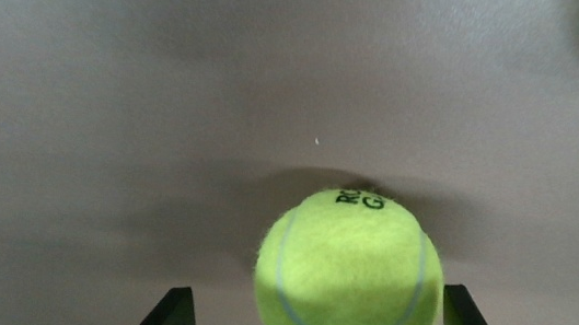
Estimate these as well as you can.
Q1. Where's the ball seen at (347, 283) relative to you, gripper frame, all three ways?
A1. Right: 1.0 cm, up: 2.2 cm and back: 3.7 cm.

